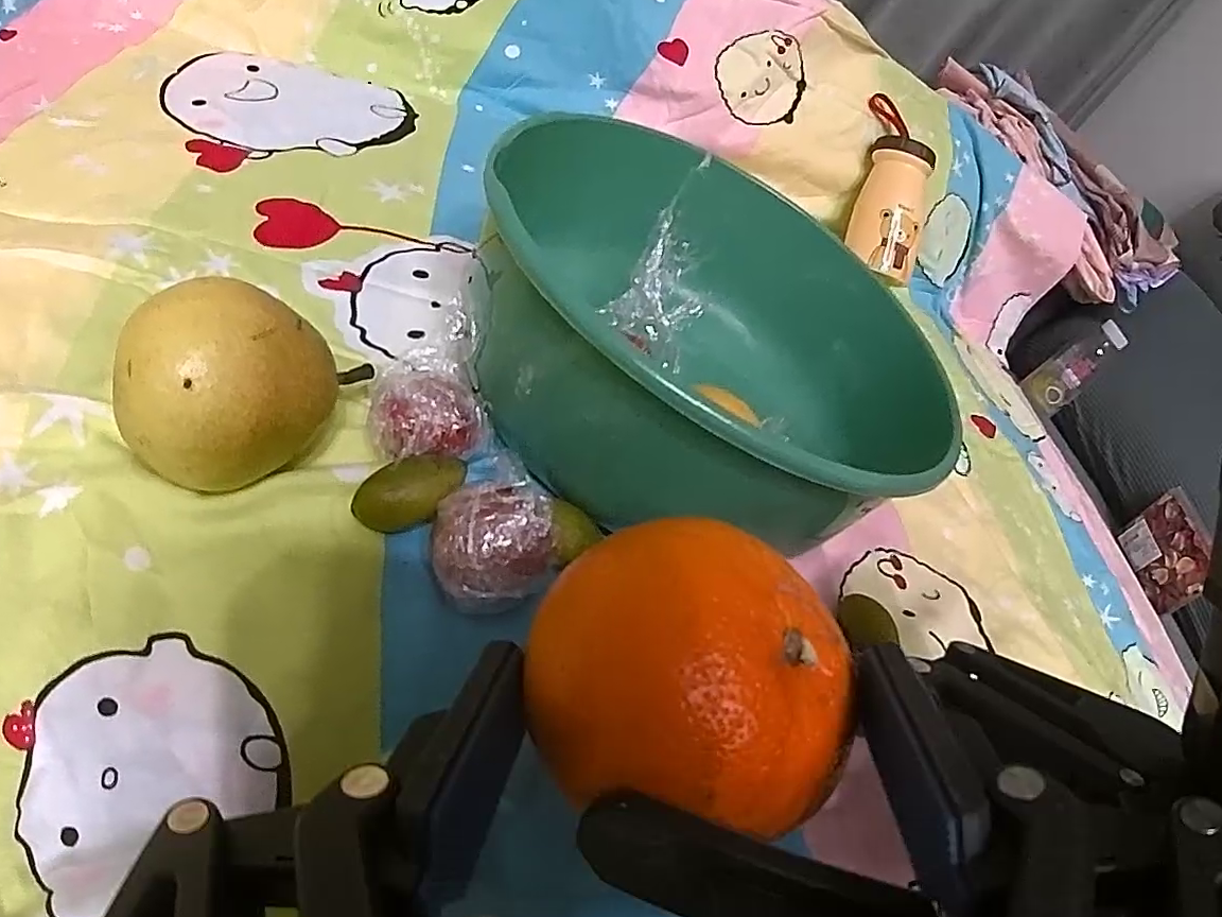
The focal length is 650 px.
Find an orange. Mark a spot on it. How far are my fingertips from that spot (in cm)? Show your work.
Where the fingertips would meet: at (703, 659), depth: about 13.1 cm
Orange: at (692, 677), depth: about 9.1 cm
Forward = object depth - fingertip depth = 9.1 - 13.1 = -4.0 cm
Right of the fingertips: about -0.2 cm
Down from the fingertips: about -0.8 cm
Straight-line distance = sqrt(forward^2 + right^2 + down^2) = sqrt((-4.0)^2 + (-0.2)^2 + (-0.8)^2) = 4.1 cm
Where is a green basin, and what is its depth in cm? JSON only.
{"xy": [723, 327], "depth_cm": 32.6}
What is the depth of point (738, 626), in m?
0.10
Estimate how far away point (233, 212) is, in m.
0.20
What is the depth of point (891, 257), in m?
0.53
